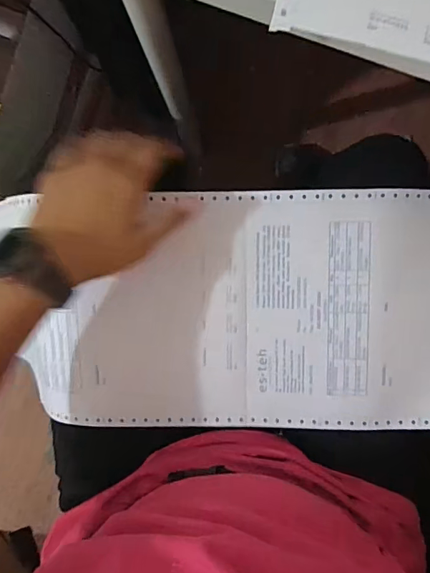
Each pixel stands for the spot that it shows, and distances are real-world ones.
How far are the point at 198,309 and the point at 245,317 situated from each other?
4.9 centimetres

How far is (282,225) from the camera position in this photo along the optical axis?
0.454 meters

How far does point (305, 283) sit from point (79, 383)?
0.847ft

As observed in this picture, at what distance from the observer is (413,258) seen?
0.454m

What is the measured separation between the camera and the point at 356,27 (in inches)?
12.09

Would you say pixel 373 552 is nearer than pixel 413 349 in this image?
Yes

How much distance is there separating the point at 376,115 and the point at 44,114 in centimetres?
66.7

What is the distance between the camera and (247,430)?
495mm

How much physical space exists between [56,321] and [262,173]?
0.872 meters

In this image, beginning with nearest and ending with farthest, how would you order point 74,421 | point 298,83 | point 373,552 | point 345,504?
point 373,552 < point 345,504 < point 74,421 < point 298,83

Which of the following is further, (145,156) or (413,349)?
(413,349)

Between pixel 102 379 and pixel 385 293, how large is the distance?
0.304 meters

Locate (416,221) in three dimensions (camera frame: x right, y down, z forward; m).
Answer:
(0.202, -0.061, 0.452)

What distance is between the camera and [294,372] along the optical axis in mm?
462

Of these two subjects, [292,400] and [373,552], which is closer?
[373,552]

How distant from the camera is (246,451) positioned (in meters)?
0.459

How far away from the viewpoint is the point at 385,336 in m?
0.451

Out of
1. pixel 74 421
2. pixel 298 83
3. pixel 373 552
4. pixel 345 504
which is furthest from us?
pixel 298 83

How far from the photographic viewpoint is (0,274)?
35.4 centimetres

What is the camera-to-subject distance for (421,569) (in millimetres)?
477

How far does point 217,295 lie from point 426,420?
0.249 m

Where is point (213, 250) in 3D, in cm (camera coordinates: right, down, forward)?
(0.0, -3.3, 46.1)

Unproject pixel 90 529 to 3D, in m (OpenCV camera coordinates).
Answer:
(-0.120, 0.239, 0.427)
